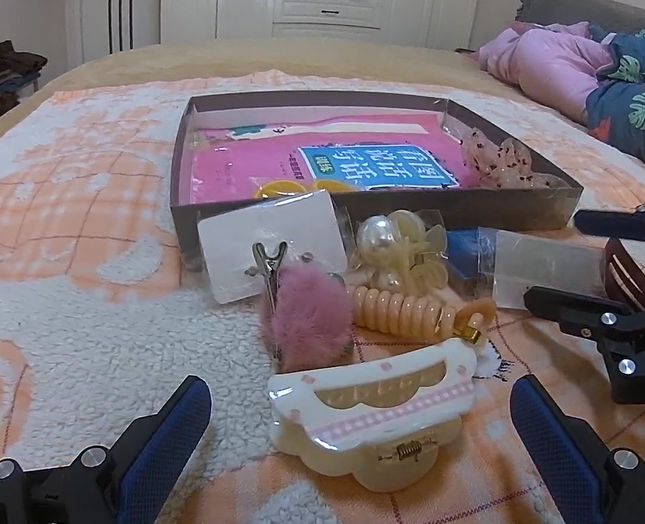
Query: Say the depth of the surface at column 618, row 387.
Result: About 9.5 cm.
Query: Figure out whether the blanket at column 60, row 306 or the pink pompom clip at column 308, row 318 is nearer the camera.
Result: The pink pompom clip.
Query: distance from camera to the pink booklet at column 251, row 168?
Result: About 28.4 cm.
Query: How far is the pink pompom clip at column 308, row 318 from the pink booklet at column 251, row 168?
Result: About 18.8 cm.
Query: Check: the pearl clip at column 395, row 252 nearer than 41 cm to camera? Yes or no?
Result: Yes.
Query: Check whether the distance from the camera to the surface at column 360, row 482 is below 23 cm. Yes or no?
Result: Yes.
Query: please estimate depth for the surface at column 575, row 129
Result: About 59.3 cm.
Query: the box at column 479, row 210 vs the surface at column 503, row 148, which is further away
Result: The surface at column 503, row 148.
